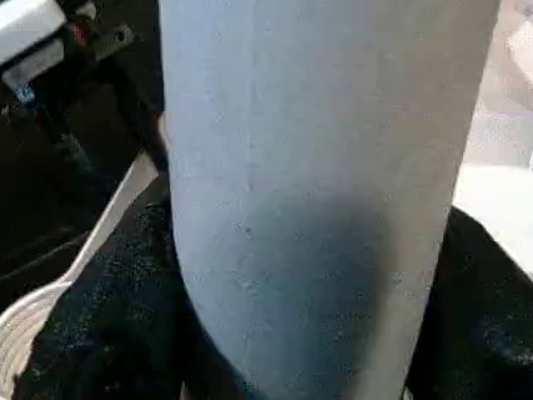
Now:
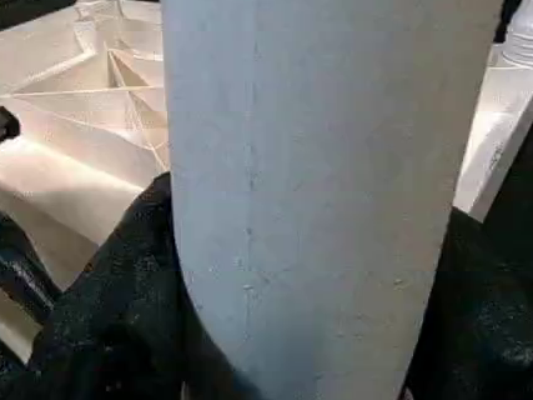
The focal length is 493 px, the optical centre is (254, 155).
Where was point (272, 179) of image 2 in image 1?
moved
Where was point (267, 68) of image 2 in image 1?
moved
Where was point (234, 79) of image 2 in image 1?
moved
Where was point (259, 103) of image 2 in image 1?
moved
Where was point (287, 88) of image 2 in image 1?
moved
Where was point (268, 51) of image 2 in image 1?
moved
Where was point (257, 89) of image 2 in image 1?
moved
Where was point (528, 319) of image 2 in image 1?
on the gripper
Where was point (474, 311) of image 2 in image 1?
on the gripper
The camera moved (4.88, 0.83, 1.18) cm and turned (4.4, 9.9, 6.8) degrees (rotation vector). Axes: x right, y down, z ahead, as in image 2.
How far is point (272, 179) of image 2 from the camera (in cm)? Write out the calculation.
In image 1: it moved, so can't triangulate
Depth ~ 5.5 cm
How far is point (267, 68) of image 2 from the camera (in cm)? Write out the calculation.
In image 1: it moved, so can't triangulate
Depth ~ 5.0 cm
